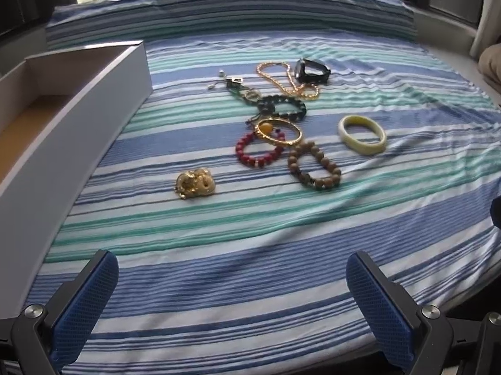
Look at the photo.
**Question:** What width must the gripper clear to close on the gold charm?
**Answer:** Approx. 1.3 in.

**Question:** Which object, the gold charm or the striped cloth, has more distance to the camera?
**Answer:** The gold charm.

**Question:** So how long's the gold charm?
**Answer:** Approx. 1.8 in.

**Question:** the depth at the long white box?
**Answer:** Approx. 8.4 in.

